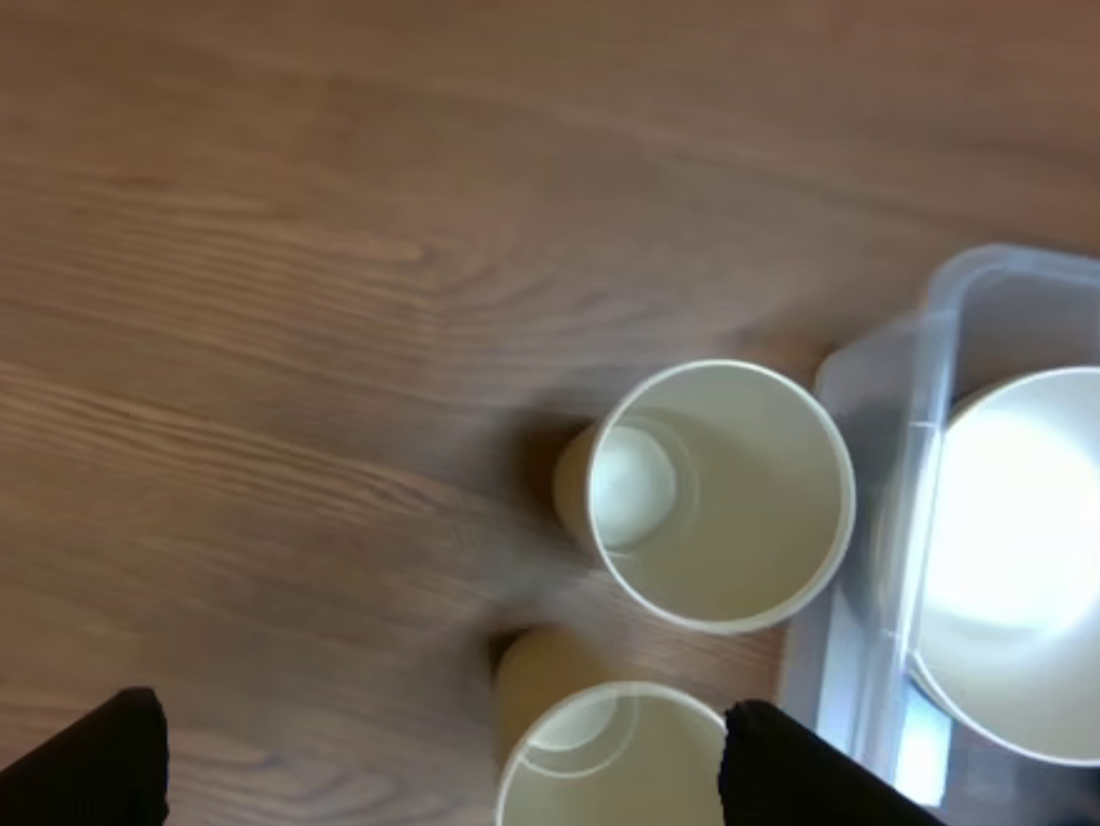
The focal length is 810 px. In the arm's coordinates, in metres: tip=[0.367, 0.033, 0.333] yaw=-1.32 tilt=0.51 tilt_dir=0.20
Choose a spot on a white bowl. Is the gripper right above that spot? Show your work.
White bowl: at (1083, 612)
Going straight down, the gripper lands at: (431, 539)
Error right in the image ≈ 0.326 m
Error up in the image ≈ -0.032 m
Image right, in the arm's axes = (cos(yaw), sin(yaw)) = (cos(-1.32), sin(-1.32)) = (0.248, -0.969)
Image up, in the arm's axes = (-sin(yaw), cos(yaw)) = (0.969, 0.248)
Move = error right * image right + error up * image up = 0.326 * (0.248, -0.969) + (-0.032) * (0.969, 0.248) = (0.050, -0.324) m
Target = tip + move = (0.367, 0.033) + (0.050, -0.324) = (0.417, -0.291) m
Length of the move = sqrt(0.050^2 + (-0.324)^2) = 0.328 m
Lined up (within 0.02 m)? 0.328 >= 0.02, so no
